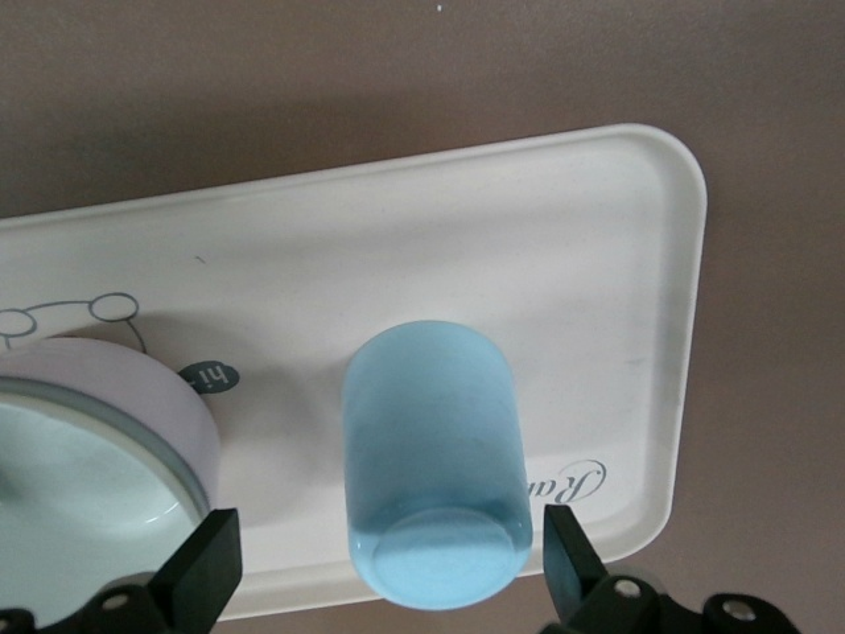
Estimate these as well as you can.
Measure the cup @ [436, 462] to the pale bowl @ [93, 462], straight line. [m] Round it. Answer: 0.16 metres
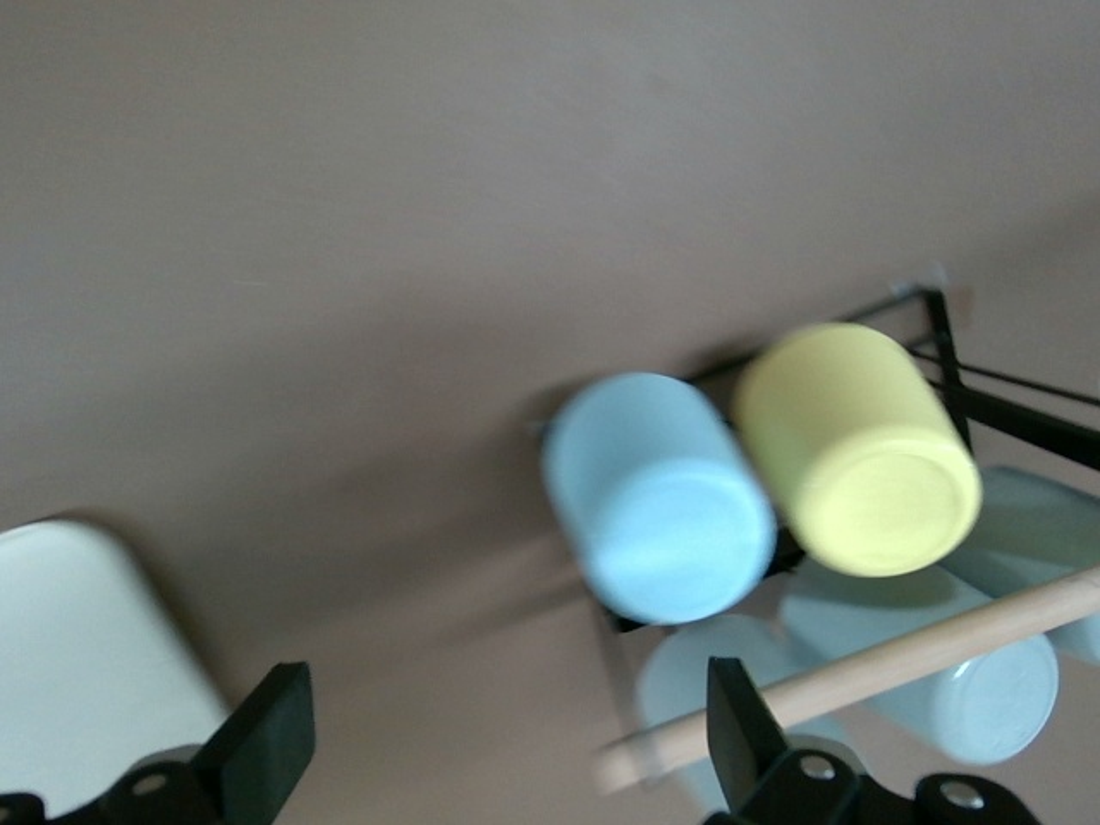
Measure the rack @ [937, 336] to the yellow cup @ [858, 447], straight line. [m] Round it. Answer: 0.21 metres
